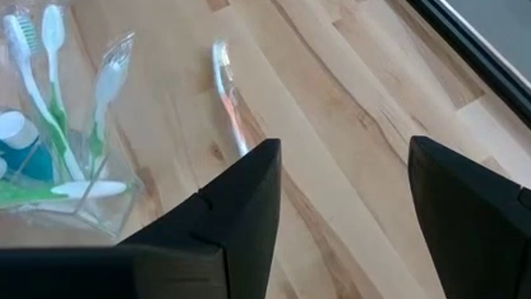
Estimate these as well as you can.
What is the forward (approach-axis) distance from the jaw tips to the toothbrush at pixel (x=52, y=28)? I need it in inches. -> 7.2 in
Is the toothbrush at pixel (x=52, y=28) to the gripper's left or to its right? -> left
